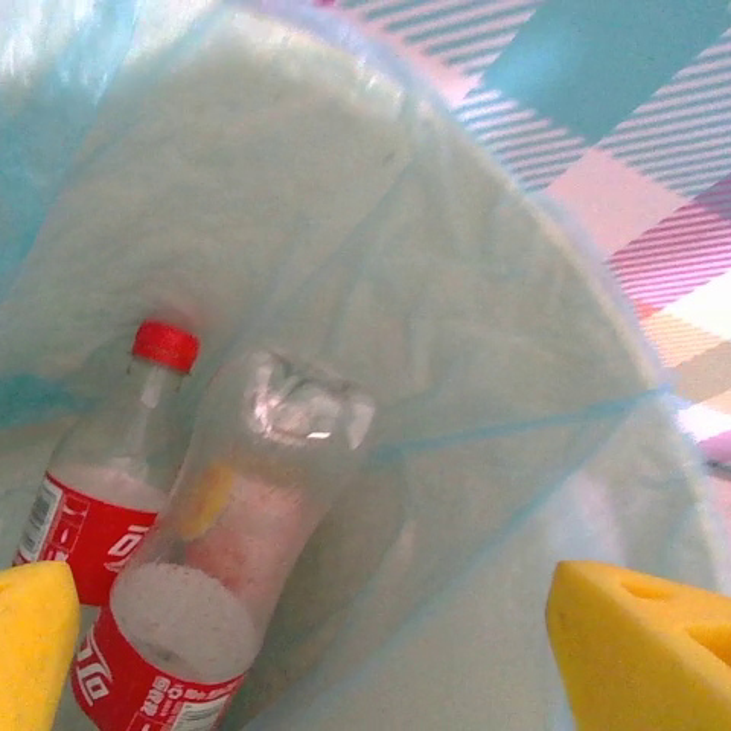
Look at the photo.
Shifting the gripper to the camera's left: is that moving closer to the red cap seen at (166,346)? yes
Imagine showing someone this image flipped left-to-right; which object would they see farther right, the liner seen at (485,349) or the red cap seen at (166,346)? the red cap
